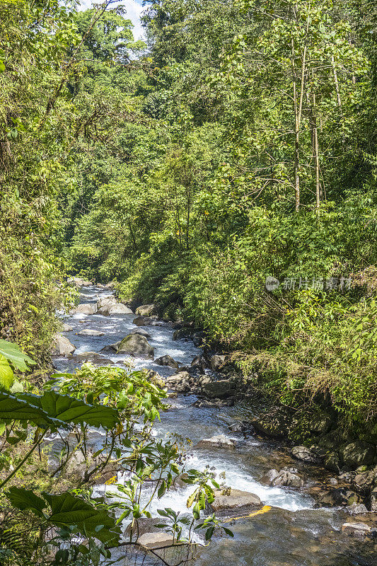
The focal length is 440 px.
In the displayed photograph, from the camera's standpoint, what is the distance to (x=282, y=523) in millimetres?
5934

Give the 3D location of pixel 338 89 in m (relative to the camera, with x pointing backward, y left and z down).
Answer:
(-10.24, -3.50, -4.52)

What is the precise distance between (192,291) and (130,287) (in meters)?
8.58

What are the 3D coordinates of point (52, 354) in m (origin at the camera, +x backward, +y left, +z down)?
(-12.91, 4.00, 2.09)

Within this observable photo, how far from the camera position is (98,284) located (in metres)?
30.8

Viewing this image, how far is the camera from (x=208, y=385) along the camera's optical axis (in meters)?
10.9

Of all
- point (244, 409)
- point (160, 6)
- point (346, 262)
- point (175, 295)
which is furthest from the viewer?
point (160, 6)

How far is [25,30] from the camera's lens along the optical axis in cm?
662

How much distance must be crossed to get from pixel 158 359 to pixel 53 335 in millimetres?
4469

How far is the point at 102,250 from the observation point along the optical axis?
101ft

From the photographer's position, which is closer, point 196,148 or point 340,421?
point 340,421

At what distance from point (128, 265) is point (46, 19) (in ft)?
62.6

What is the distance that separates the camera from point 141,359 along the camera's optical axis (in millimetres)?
13539

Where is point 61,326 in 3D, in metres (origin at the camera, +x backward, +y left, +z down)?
(-10.05, 2.90, 1.00)

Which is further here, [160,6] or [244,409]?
[160,6]

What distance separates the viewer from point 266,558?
521 centimetres

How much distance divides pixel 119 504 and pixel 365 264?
672 centimetres

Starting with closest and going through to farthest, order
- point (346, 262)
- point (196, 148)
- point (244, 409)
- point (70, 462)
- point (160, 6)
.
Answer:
point (70, 462)
point (346, 262)
point (244, 409)
point (196, 148)
point (160, 6)

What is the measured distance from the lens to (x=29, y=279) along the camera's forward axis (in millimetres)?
6895

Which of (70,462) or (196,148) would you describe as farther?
(196,148)

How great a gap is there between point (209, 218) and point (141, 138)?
13012 millimetres

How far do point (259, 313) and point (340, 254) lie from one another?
1.90 meters

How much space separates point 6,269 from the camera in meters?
6.39
